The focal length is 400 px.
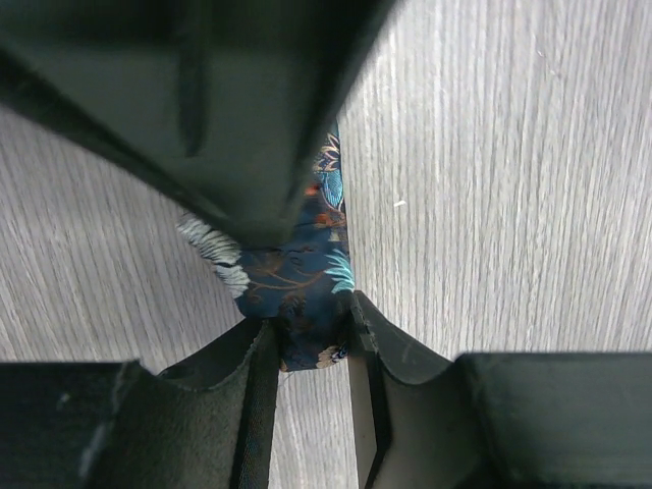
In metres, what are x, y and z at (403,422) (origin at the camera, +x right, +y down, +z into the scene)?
(0.010, 0.023, 0.053)

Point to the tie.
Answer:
(296, 280)

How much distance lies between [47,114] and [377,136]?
0.344 feet

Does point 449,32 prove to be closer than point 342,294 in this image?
No

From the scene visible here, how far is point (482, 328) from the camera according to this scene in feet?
0.560

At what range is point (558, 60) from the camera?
13.8cm

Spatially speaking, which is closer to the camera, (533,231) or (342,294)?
(342,294)

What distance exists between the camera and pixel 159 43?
55 millimetres

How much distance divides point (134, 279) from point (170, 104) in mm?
107

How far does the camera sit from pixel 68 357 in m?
0.158

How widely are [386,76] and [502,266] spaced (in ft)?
0.287

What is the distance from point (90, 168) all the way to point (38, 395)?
12.5cm

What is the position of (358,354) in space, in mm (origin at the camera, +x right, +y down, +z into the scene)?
(8, 27, 102)

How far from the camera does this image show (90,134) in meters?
0.061

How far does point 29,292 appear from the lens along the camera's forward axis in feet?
0.487

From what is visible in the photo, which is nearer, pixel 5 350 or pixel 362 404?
pixel 362 404

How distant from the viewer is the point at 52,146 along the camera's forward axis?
0.435 feet

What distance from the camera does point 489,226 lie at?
0.510 ft
